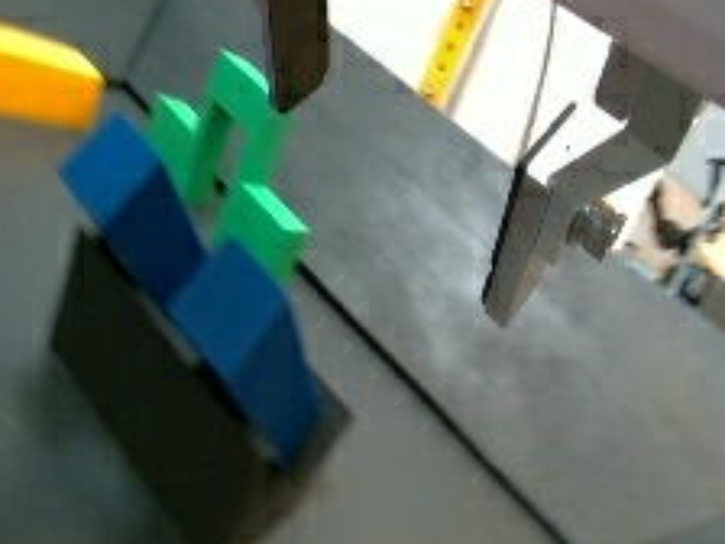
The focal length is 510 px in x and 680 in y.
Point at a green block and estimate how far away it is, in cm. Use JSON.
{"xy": [254, 215], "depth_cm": 38.1}
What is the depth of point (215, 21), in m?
0.565
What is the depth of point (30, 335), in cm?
23.4
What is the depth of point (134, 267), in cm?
20.9
